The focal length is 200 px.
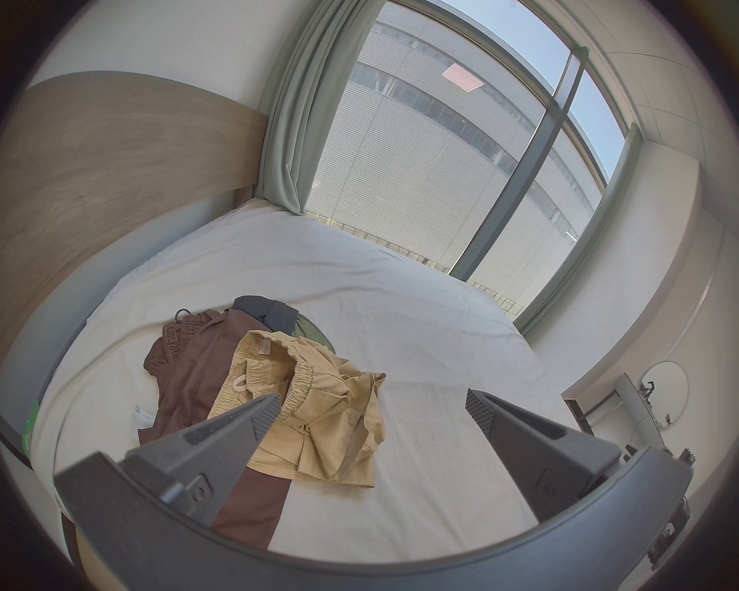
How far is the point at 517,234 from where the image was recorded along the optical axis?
1350mm

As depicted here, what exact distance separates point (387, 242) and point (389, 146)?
66.0cm

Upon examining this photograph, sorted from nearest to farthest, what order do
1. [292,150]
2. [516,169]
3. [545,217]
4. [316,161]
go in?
[292,150], [316,161], [516,169], [545,217]

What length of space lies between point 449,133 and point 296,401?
1.55m

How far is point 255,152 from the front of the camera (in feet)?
2.68

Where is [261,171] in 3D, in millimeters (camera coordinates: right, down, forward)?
(-600, -697, 915)

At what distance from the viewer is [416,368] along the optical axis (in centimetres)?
54.5

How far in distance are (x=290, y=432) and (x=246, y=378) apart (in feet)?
0.37

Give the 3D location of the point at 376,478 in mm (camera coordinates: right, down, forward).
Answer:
(13, 331, 282)

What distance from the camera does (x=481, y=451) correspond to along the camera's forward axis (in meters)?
0.39

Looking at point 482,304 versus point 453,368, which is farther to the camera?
point 482,304

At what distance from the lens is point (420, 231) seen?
1399 millimetres

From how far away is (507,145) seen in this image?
3.411 ft

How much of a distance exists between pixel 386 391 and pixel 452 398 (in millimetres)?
215

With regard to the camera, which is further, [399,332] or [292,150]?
[292,150]

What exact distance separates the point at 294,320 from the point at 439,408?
0.43 meters

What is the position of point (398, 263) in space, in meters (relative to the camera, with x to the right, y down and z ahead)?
(0.173, -0.189, 1.150)

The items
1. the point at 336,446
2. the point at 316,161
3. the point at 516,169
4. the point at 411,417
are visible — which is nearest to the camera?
the point at 336,446

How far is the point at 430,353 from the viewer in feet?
2.06

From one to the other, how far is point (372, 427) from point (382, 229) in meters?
1.27

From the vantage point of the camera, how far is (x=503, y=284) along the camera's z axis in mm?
1631

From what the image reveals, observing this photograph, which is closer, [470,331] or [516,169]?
[470,331]

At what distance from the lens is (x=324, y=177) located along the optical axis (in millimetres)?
1117
